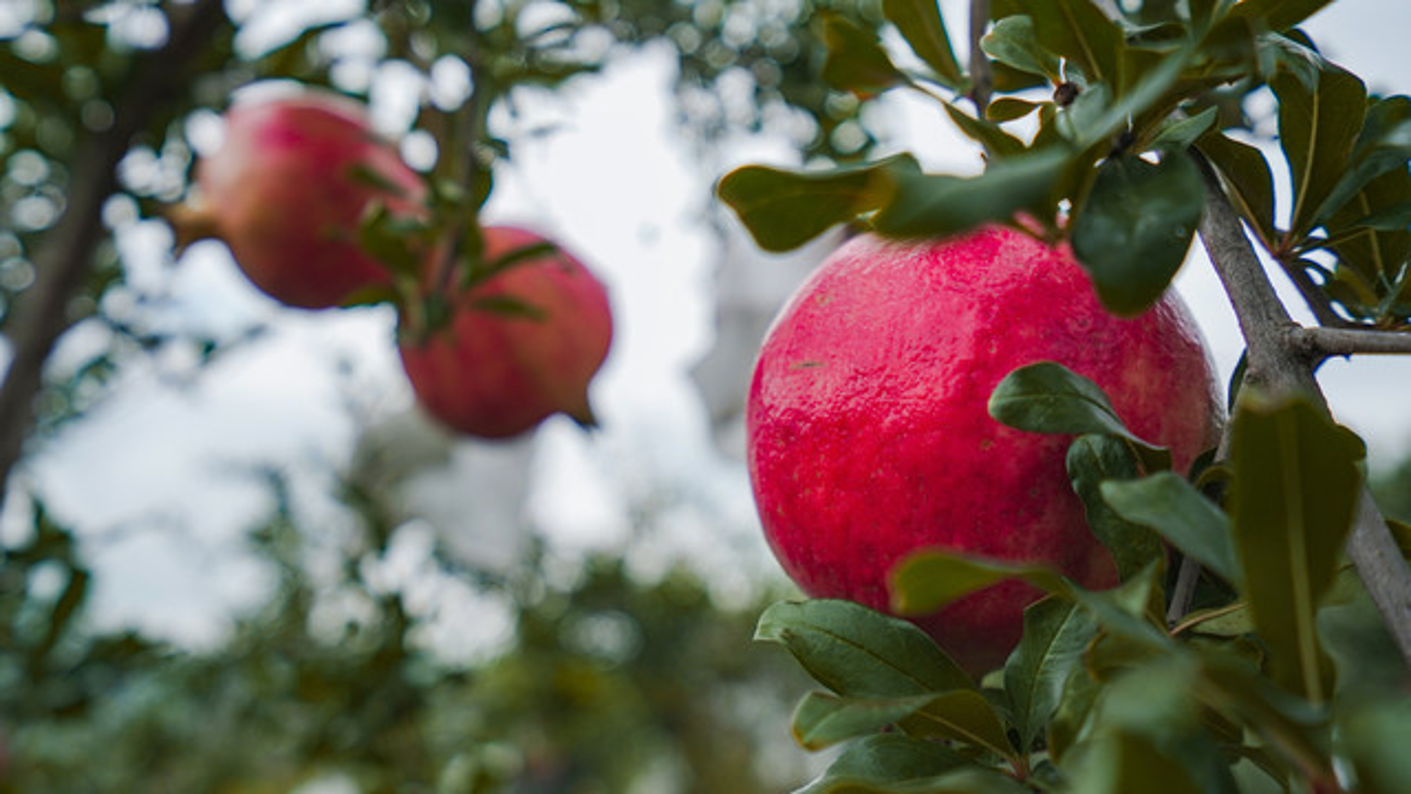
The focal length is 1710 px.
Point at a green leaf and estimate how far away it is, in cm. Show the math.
Position in the image: (1290, 523)
Endpoints: (1288, 400), (1295, 691)
Size in the image = √((1295 - 1288)² + (691 - 400)²) = 291 px
Actual size ≈ 4.3 cm
Distance from the camera = focal length × actual size / size in the image = 1710 × 4.3 / 291 = 25.3 cm
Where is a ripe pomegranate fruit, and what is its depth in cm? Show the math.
Position in the image: (933, 431)
Endpoints: (757, 492), (1193, 325)
Size in the image = √((1193 - 757)² + (492 - 325)²) = 467 px
Actual size ≈ 9.8 cm
Distance from the camera = focal length × actual size / size in the image = 1710 × 9.8 / 467 = 35.9 cm
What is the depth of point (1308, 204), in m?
0.345
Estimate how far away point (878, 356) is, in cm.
35.9
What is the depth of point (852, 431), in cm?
35.8
